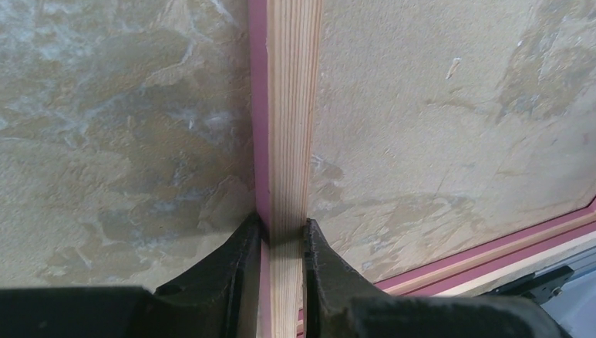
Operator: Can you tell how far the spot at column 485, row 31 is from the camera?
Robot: 5.4 in
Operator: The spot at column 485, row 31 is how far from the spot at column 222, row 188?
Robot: 5.0 in
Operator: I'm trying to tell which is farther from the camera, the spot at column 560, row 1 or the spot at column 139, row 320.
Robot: The spot at column 560, row 1
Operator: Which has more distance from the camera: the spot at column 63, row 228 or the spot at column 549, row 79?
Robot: The spot at column 549, row 79
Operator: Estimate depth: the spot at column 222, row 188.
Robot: 5.2 in
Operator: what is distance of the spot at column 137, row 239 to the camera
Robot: 5.2 in
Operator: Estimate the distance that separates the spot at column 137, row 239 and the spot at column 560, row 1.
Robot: 8.1 in
